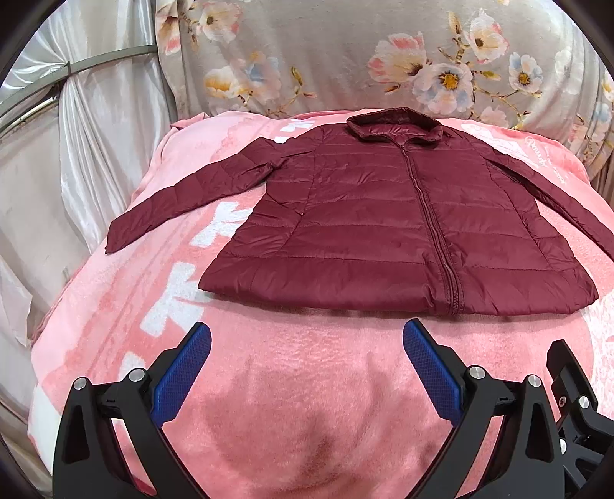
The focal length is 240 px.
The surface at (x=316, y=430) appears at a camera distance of 0.158 metres.
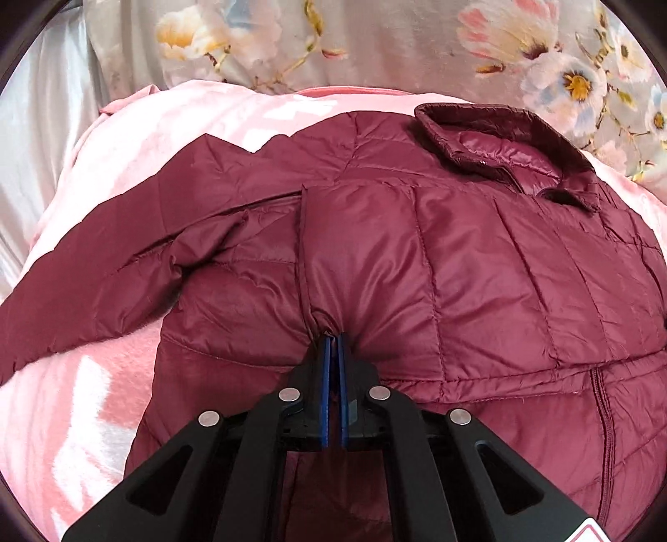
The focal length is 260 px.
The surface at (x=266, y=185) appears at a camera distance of 0.181 metres.
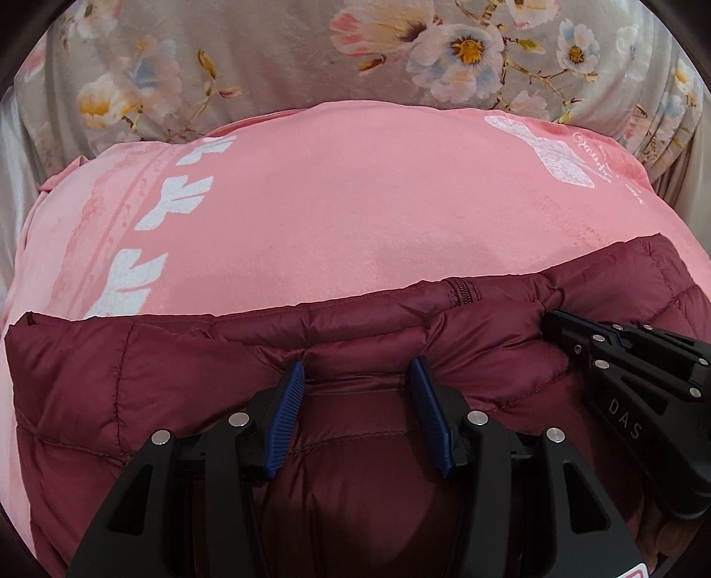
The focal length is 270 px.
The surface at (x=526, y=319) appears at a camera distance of 0.123 metres.
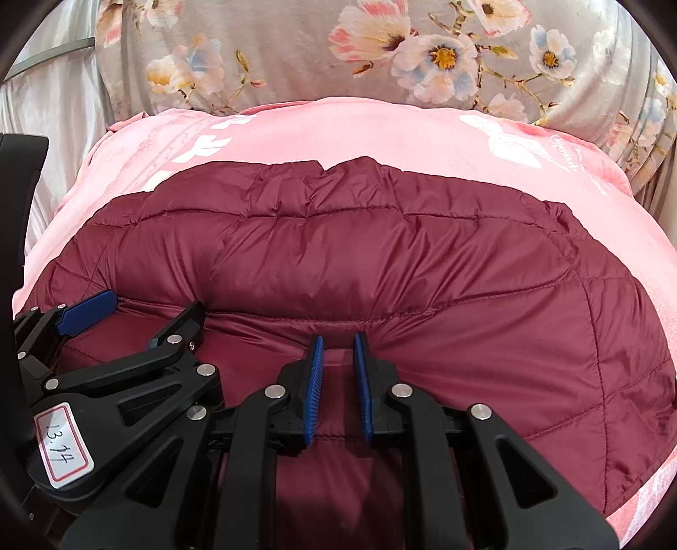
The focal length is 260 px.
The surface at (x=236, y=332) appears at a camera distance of 0.132 metres.
